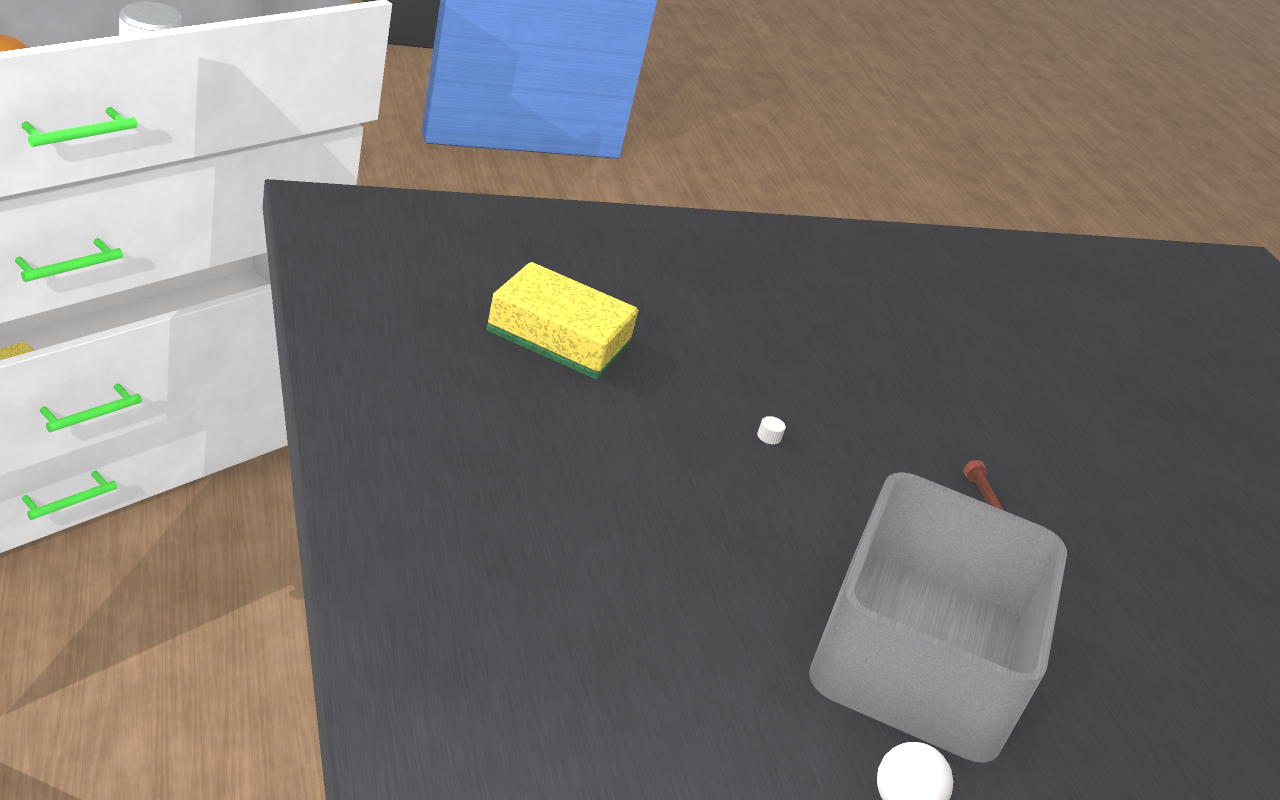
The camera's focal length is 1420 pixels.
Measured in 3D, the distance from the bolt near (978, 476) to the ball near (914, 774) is 321 millimeters.
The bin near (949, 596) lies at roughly 906 millimeters from the camera.
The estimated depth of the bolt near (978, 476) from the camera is 1006 millimeters.
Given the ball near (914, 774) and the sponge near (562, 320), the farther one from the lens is the sponge.
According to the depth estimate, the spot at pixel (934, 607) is 894 millimeters from the camera.
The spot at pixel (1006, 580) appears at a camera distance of 899 millimeters.
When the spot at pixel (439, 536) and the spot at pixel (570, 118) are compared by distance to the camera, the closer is the spot at pixel (439, 536).
